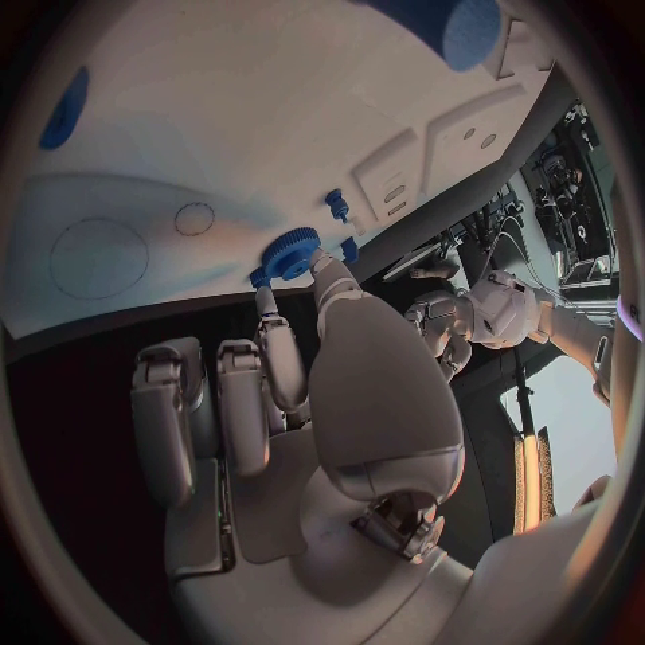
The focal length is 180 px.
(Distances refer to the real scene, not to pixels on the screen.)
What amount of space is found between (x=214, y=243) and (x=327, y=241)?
0.129 meters

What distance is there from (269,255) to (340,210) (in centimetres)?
6.8

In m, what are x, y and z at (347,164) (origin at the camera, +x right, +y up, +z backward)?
(0.020, 0.085, -0.103)

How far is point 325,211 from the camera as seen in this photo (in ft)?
0.477

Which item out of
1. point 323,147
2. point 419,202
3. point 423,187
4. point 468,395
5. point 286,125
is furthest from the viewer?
point 468,395

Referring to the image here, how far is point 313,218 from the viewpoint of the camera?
0.479ft

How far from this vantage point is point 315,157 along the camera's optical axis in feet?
0.286

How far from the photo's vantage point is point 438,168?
0.130 meters

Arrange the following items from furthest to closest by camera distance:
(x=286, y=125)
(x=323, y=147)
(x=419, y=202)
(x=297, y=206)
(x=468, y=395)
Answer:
(x=468, y=395)
(x=419, y=202)
(x=297, y=206)
(x=323, y=147)
(x=286, y=125)

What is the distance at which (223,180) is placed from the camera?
63mm

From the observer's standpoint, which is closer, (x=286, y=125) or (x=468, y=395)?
(x=286, y=125)

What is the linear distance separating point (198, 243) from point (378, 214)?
171 mm

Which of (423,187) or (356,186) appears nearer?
(356,186)

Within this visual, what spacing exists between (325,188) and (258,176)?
0.191 feet

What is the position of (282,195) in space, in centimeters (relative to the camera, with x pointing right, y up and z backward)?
(-2.3, 6.5, -10.4)

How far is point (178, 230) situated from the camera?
78 millimetres

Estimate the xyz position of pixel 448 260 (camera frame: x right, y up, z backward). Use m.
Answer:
(1.069, 0.409, -1.230)

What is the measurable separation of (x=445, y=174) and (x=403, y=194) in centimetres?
5.9

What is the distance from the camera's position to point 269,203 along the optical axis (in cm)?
10.4

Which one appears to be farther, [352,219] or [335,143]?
[352,219]

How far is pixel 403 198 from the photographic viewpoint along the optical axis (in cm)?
16.4

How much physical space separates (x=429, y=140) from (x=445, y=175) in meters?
0.082

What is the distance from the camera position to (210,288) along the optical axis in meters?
0.154
